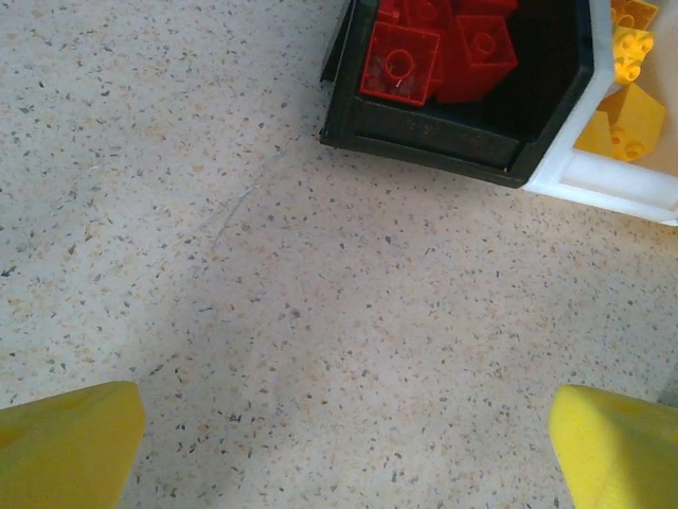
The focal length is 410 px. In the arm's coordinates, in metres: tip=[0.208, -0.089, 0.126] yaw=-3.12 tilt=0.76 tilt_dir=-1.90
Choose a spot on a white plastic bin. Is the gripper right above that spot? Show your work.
White plastic bin: at (620, 180)
Where the gripper would land: (271, 376)
Gap right in the image ≈ 0.192 m
Gap up in the image ≈ 0.110 m
Image right, in the arm's axes = (cos(yaw), sin(yaw)) = (cos(-3.12), sin(-3.12)) = (-1.000, -0.022)
Image up, in the arm's axes = (-sin(yaw), cos(yaw)) = (0.022, -1.000)
Move = gap right · image right + gap up · image up = 0.192 · (-1.000, -0.022) + 0.110 · (0.022, -1.000) = (-0.190, -0.114) m
Target = tip + move = (0.208, -0.089) + (-0.190, -0.114) = (0.018, -0.203) m
Length of the move = √((-0.190)² + (-0.114)²) = 0.222 m
Lined up (within 0.02 m)? 0.222 ≥ 0.02, so no
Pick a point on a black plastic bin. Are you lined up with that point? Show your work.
Black plastic bin: at (424, 127)
Where the gripper would land: (271, 376)
Gap right in the image ≈ 0.066 m
Gap up in the image ≈ 0.123 m
Image right, in the arm's axes = (cos(yaw), sin(yaw)) = (cos(-3.12), sin(-3.12)) = (-1.000, -0.022)
Image up, in the arm's axes = (-sin(yaw), cos(yaw)) = (0.022, -1.000)
Move = gap right · image right + gap up · image up = 0.066 · (-1.000, -0.022) + 0.123 · (0.022, -1.000) = (-0.063, -0.124) m
Target = tip + move = (0.208, -0.089) + (-0.063, -0.124) = (0.145, -0.213) m
Length of the move = √((-0.063)² + (-0.124)²) = 0.139 m
Lined up (within 0.02 m)? 0.139 ≥ 0.02, so no
